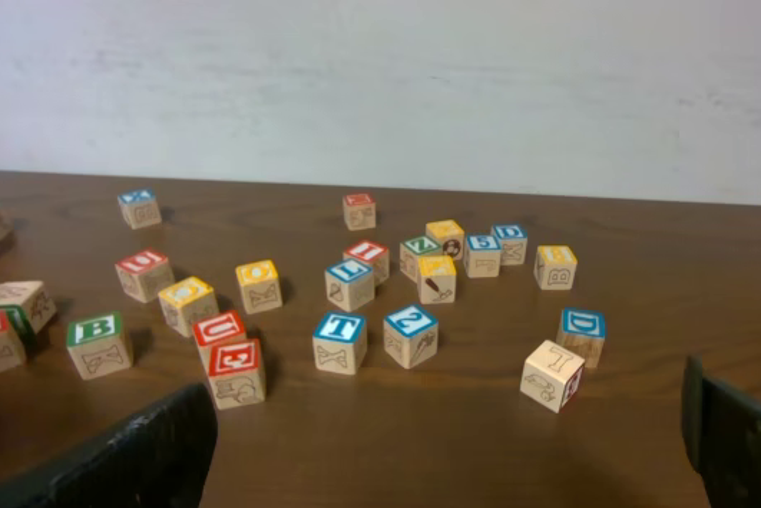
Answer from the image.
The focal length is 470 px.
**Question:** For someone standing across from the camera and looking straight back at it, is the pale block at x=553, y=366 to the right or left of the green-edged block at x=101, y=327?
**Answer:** left

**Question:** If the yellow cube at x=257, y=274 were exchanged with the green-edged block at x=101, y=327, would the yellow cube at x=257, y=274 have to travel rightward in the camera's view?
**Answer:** no

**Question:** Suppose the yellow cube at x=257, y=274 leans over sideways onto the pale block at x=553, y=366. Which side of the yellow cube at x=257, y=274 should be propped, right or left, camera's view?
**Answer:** right

